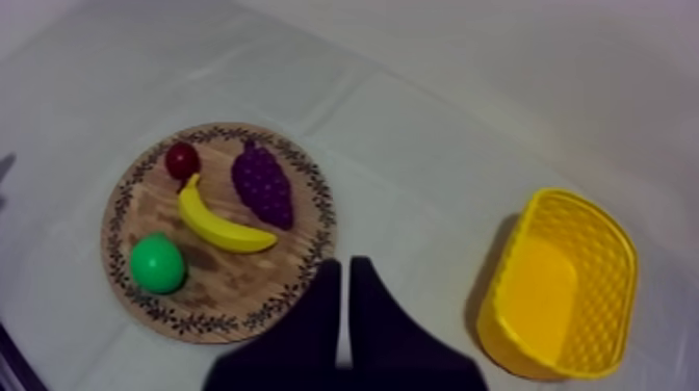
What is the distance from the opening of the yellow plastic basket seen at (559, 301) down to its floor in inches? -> approx. 4.1 in
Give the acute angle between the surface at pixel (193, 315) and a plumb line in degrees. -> approx. 82°
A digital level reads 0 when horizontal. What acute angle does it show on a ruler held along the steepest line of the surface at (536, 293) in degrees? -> approx. 1°
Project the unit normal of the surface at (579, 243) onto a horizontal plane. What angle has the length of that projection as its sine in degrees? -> approx. 79°
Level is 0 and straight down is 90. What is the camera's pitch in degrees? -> approx. 59°
